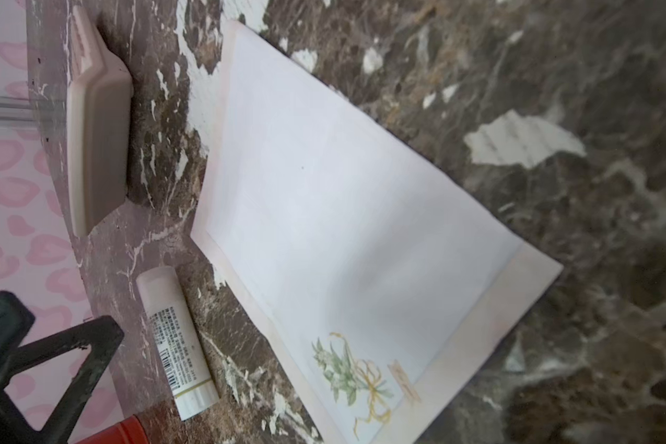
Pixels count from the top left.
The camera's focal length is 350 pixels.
Input: To slide the pink calculator away from the centre of the photo, which side of it should I push, left or right?
Output: Right.
Input: To reach the pink calculator from the image centre, should the gripper move towards or away from the image's right edge?
Output: Away from.
